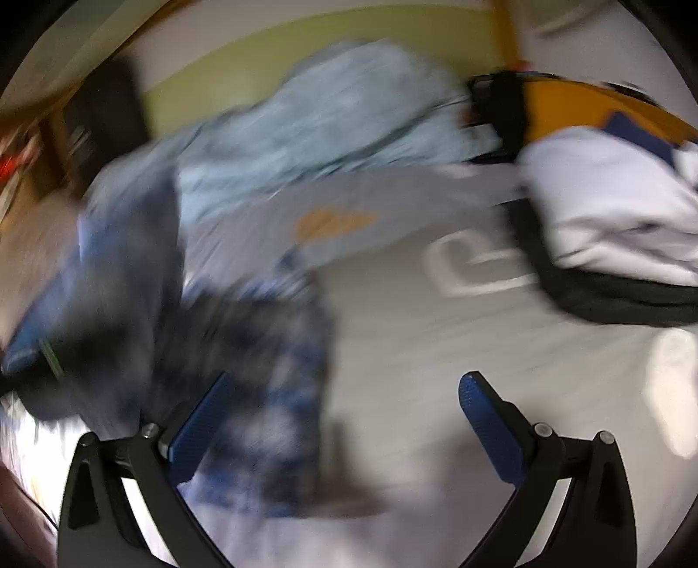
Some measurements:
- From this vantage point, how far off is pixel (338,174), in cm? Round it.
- Around 57 cm
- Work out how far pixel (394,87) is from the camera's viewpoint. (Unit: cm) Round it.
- Around 44 cm
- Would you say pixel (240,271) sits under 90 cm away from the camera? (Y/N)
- Y
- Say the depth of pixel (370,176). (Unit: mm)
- Around 523 mm
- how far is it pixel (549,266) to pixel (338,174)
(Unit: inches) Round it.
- Around 20 in
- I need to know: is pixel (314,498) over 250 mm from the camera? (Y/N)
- N
